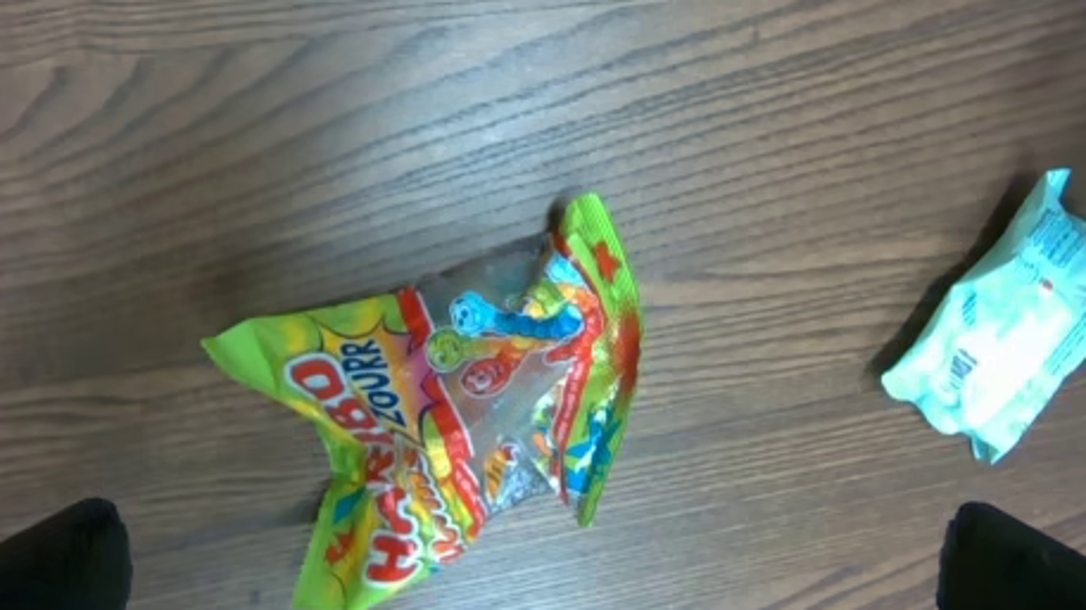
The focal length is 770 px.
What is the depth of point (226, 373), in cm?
31.9
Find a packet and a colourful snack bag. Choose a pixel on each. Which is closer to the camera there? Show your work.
Packet: pixel (1025, 316), depth ≈ 35.4 cm
Colourful snack bag: pixel (459, 378), depth ≈ 28.7 cm
Depths: 28.7 < 35.4
Closer: colourful snack bag
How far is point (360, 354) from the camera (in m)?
0.281
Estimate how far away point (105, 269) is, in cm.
30.5
